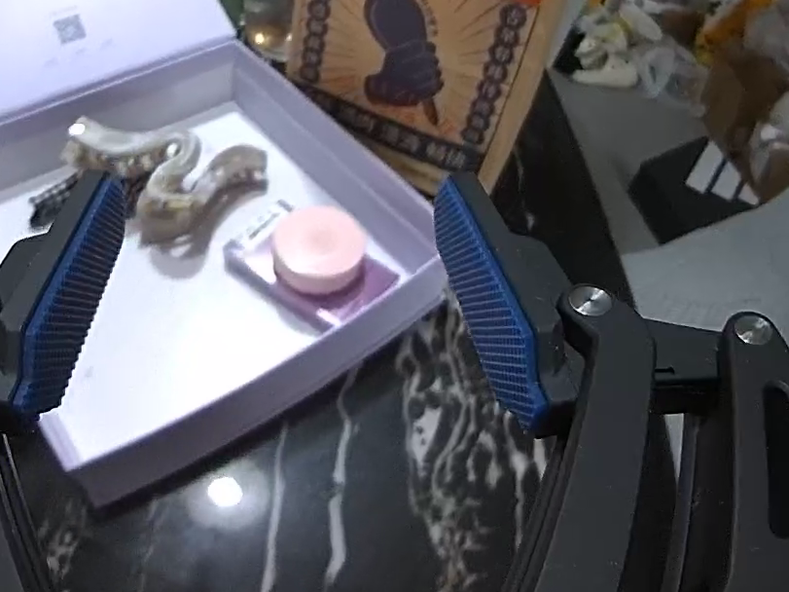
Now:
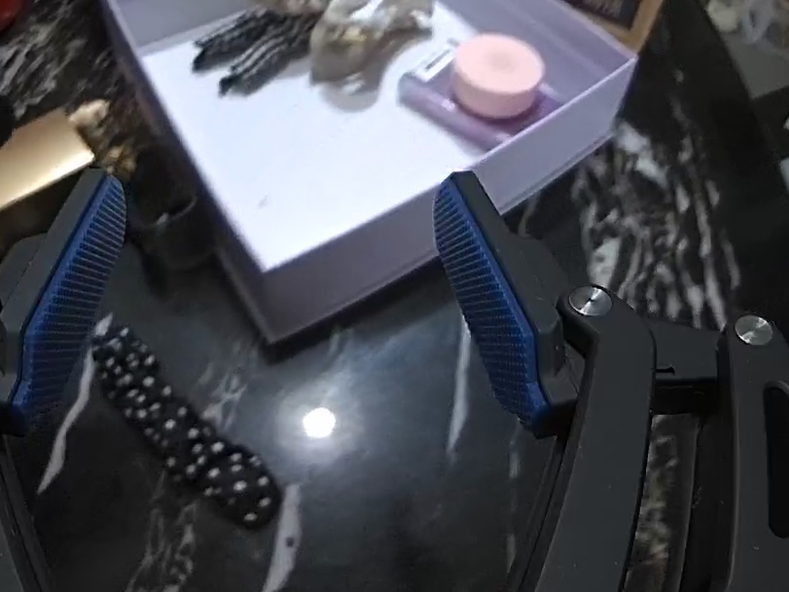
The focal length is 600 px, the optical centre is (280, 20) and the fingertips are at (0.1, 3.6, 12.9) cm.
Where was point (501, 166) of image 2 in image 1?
[322, 343]
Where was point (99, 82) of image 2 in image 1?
out of view
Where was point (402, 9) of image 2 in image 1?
[230, 171]
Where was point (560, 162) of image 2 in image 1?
[384, 333]
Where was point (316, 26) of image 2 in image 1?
[141, 194]
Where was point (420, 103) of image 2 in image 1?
[246, 272]
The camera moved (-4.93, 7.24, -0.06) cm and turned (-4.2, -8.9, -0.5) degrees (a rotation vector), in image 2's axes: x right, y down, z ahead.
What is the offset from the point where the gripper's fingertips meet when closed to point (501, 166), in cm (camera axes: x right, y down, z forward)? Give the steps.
Same point in image 1: (322, 343)
Lens distortion: too large to triangulate
Depth by eye ≈ 24.4 cm
Right of the camera ≈ 9.6 cm
Down from the camera ≈ 6.3 cm
From the fingertips = (right, down, depth) - fingertips = (9.6, 6.3, 24.4) - (0.1, 3.6, 12.9) = (9.5, 2.7, 11.5) cm
Between the fingers? no
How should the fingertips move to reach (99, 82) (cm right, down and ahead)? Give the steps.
Same point in image 1: out of view, so can't triangulate
Depth by eye ≈ 36.9 cm
Right of the camera ≈ -11.5 cm
Down from the camera ≈ 3.9 cm
From the fingertips = (right, down, depth) - fingertips = (-11.5, 3.9, 36.9) - (0.1, 3.6, 12.9) = (-11.6, 0.3, 24.0) cm
Between the fingers? no
